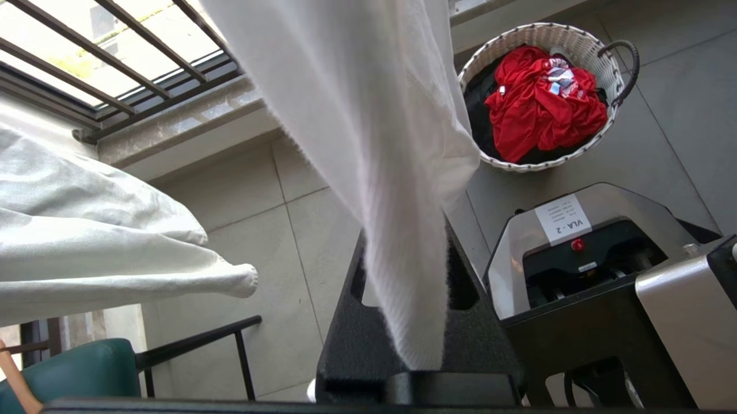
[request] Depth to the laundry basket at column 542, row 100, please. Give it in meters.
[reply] Relative to the camera, the laundry basket at column 542, row 100 sits at a depth of 0.867 metres.
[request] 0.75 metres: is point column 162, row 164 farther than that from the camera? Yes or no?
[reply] yes
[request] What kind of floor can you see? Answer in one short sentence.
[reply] The floor is covered in large grey tiles.
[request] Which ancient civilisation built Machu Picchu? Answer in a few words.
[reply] The Inca
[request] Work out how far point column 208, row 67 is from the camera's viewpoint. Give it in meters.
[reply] Looking through the camera, point column 208, row 67 is about 1.164 metres away.
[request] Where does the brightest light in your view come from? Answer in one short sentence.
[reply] It comes from outside, through the barred opening at the upper left.
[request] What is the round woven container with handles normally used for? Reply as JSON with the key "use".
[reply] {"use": "holding laundry or other household items"}
